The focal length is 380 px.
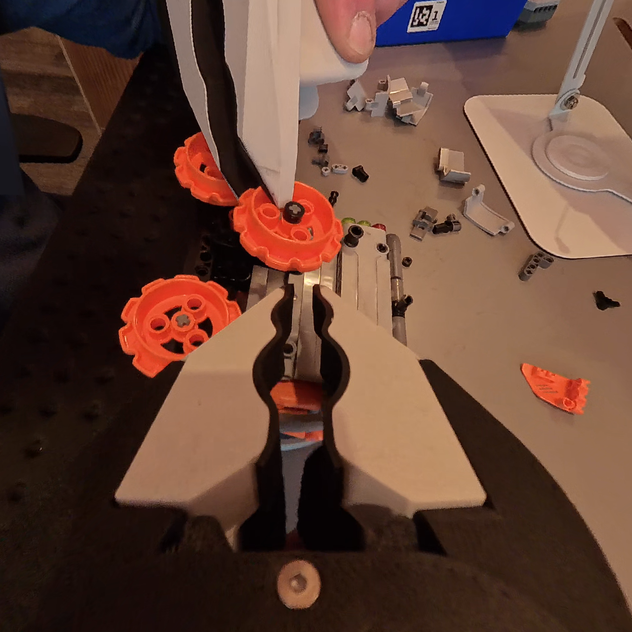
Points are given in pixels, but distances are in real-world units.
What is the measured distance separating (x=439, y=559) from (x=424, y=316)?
0.243m

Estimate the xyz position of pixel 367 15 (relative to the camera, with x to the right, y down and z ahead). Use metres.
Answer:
(0.018, -0.104, 0.134)

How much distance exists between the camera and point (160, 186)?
29.8cm

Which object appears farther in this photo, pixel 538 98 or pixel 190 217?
pixel 538 98

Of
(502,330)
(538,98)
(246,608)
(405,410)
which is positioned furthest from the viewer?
(538,98)

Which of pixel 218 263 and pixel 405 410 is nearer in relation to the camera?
pixel 405 410

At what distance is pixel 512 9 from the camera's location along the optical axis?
0.475m

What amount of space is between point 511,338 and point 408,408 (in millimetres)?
236

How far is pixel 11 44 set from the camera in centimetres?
171.3

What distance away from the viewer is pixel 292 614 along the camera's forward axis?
1.80 inches

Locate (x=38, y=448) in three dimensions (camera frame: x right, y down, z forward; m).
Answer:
(-0.149, 0.072, 0.195)

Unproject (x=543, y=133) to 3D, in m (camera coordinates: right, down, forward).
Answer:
(0.236, -0.190, 0.406)

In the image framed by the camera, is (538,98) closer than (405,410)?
No

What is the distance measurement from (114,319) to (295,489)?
155 millimetres

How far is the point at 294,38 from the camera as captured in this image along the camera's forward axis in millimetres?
118

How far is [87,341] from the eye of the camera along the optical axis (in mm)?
227

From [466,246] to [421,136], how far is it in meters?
0.143

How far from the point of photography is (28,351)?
220 mm

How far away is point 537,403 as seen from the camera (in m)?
0.259

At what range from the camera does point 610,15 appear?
568 millimetres

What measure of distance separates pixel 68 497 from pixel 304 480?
17.4cm

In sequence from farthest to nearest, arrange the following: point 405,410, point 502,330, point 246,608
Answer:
point 502,330, point 405,410, point 246,608
